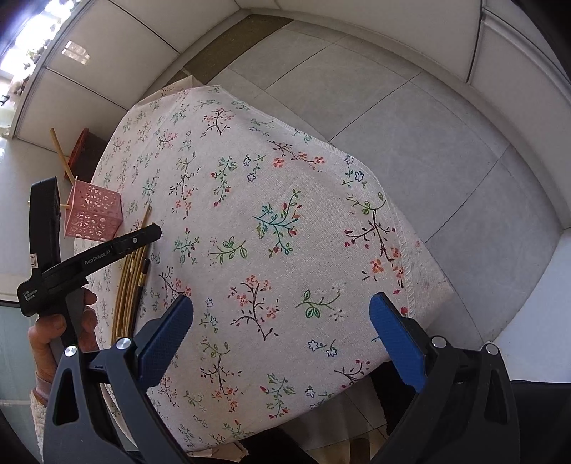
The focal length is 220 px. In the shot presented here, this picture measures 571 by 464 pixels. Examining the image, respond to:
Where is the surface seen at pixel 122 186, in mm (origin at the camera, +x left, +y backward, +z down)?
(295, -323, -92)

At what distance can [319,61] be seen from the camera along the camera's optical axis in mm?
499

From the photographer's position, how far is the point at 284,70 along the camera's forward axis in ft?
1.781

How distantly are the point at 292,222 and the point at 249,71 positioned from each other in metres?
0.716

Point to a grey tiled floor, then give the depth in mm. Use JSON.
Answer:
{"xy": [446, 143], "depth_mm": 343}

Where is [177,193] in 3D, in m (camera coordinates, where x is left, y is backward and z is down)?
(0.125, -0.242, -0.051)

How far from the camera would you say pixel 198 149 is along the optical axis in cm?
24.0

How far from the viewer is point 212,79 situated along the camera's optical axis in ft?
2.244

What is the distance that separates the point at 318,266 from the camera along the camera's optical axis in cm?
16.2

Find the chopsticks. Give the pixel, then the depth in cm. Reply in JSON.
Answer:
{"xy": [134, 271], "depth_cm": 25.2}

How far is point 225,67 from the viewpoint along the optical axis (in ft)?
2.193

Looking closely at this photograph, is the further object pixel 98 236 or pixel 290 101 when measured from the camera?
pixel 290 101

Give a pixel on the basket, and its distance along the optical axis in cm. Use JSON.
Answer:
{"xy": [93, 214], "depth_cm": 24.8}

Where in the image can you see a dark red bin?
(80,150)

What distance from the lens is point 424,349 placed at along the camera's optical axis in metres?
0.061

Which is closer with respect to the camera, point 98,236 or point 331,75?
point 98,236

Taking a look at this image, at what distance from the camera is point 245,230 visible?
0.635 feet

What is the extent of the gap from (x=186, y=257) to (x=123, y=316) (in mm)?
181

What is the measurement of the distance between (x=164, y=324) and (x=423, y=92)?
2.059ft

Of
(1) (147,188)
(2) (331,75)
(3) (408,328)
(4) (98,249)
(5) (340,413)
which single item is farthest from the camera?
(2) (331,75)

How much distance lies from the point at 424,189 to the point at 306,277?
351 mm
